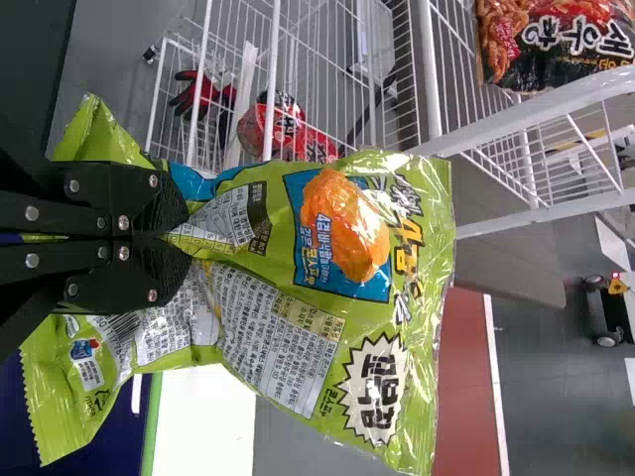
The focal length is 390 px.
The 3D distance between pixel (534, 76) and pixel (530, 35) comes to 0.051 m.
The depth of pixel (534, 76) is 0.497 m.
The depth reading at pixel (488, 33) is 0.508 m.
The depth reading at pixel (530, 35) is 0.486 m.
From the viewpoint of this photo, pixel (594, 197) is 0.482 m away.
